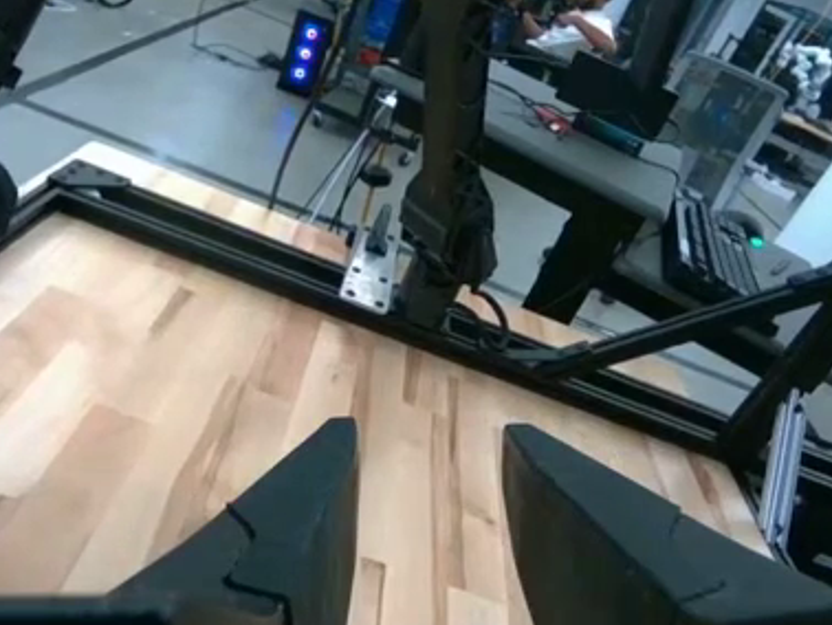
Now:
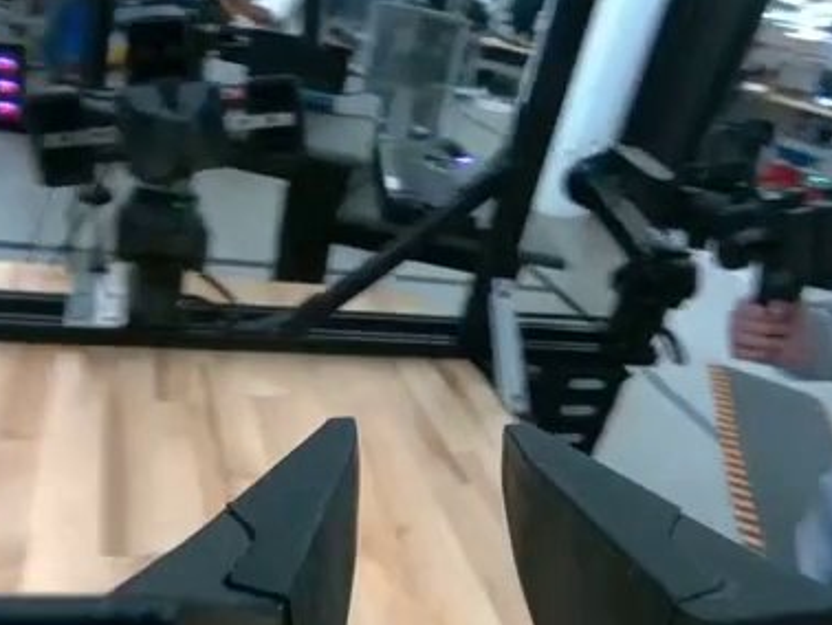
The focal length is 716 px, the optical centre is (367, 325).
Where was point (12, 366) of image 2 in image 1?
[279, 320]
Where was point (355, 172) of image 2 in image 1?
[646, 224]
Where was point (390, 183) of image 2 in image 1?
[683, 246]
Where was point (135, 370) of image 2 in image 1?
[387, 362]
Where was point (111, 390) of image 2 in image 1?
[361, 374]
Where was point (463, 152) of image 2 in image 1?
[756, 233]
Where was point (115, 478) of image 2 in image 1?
hidden
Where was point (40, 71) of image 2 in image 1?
[339, 47]
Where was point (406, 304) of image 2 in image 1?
[669, 381]
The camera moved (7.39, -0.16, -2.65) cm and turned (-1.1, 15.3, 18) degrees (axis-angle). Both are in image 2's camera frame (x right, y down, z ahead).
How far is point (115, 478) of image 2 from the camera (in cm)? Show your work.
Same point in image 1: hidden, so can't triangulate
Depth: about 54.6 cm
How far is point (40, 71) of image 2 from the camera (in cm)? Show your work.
Same point in image 1: (339, 47)
Lens distortion: small
Without the rotation = (339, 47) rotated by (1.1, -15.3, -18) degrees = (47, 68)
Disparity in x = 47 - 40 = 7 px, too small to triangulate
Depth: about 401.9 cm
